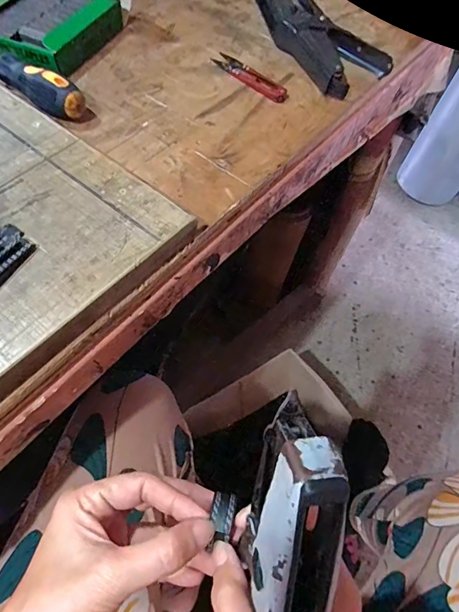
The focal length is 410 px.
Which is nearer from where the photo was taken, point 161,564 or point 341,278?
point 161,564

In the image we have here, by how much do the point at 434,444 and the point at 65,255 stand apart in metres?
1.10

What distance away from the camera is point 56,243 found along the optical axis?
284mm

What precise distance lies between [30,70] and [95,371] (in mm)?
283

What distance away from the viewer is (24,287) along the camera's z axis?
264mm

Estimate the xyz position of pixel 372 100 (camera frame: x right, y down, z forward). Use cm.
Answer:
(16.8, -24.2, 48.5)

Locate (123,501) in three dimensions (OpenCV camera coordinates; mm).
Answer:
(-62, 114, 242)

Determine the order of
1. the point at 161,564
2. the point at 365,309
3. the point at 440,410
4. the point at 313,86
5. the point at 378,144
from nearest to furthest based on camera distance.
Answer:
the point at 161,564, the point at 313,86, the point at 378,144, the point at 440,410, the point at 365,309

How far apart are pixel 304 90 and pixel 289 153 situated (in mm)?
108

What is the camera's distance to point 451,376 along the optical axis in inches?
46.92

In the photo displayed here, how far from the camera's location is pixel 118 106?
0.41 meters

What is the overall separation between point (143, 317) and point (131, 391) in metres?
0.15

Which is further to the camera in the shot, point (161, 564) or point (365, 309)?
point (365, 309)

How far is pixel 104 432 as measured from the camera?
400 mm

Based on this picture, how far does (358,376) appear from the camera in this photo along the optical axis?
116.1 centimetres

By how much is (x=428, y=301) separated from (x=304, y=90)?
41.91 inches

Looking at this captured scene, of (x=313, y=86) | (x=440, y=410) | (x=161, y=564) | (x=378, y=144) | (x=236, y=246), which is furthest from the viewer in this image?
(x=440, y=410)

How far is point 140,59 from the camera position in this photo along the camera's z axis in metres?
0.45

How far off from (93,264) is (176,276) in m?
0.07

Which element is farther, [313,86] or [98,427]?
[313,86]

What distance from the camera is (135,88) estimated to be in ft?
1.39

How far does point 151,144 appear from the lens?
38.0 centimetres

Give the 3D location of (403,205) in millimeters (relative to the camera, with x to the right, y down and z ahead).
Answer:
(656, -379, 1563)
